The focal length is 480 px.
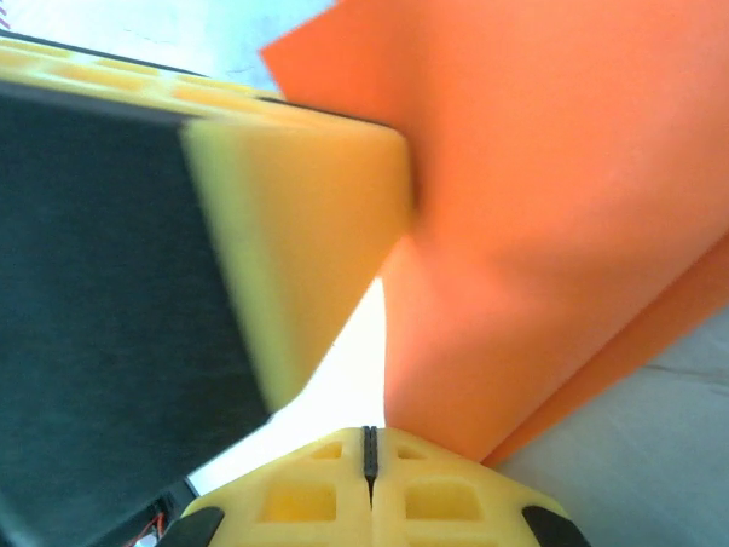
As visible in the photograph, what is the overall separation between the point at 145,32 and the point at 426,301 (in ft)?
0.480

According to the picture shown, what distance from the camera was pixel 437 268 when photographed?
0.074 meters

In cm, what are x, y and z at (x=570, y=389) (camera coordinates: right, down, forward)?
(2.7, 1.5, 6.3)

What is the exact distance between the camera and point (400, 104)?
68 mm

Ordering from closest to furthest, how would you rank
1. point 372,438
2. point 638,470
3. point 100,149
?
point 100,149 < point 638,470 < point 372,438

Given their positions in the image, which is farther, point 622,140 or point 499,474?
point 499,474

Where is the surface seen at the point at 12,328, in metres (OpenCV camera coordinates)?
(-0.032, 0.005, 0.042)

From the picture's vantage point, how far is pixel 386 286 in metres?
0.086

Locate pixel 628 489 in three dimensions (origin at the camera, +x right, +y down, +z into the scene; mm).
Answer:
(34, 28, 61)

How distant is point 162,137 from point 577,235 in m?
0.044

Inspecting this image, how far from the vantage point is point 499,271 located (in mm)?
64

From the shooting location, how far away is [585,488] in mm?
66

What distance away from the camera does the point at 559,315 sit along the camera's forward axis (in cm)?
5.9

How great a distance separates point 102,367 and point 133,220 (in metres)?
0.016

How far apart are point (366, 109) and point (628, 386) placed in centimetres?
5.1

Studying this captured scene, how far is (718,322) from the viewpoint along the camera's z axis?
0.048 m

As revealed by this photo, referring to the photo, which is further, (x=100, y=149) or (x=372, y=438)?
(x=372, y=438)

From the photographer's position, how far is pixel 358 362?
10.4 cm

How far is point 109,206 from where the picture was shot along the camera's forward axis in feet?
0.130

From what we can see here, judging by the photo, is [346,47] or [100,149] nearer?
[100,149]

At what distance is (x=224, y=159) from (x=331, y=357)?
7.7 centimetres

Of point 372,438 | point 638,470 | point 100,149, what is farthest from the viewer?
point 372,438

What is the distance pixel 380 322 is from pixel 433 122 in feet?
0.139
